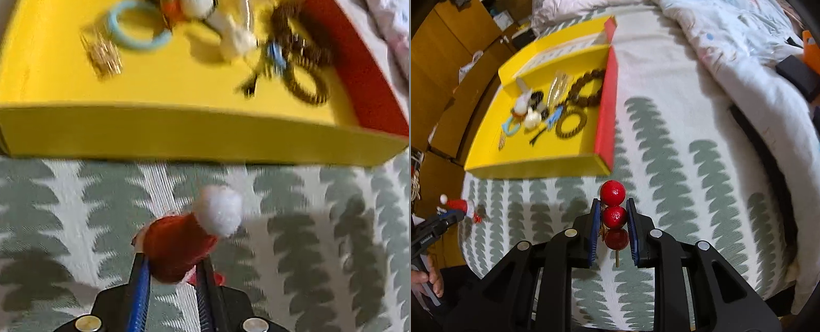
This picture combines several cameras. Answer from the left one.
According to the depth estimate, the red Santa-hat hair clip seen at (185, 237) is 9.5 cm from the camera.
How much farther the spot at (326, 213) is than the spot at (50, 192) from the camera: 7.4 cm.
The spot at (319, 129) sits 21.8 cm from the camera.
